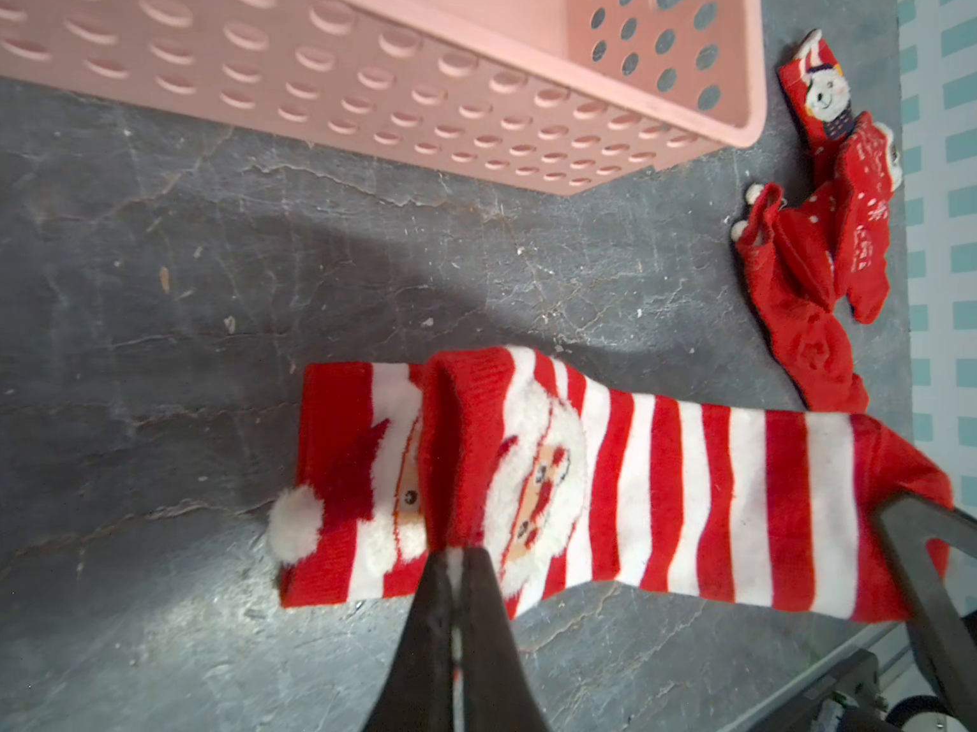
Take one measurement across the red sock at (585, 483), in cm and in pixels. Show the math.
True size ≈ 24.5 cm
Edges: (297, 473), (950, 497)
Size in the image = √((950 - 297)² + (497 - 473)²) = 653 px
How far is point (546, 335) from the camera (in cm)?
20.5
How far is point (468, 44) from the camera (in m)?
0.09
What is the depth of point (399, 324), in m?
0.17
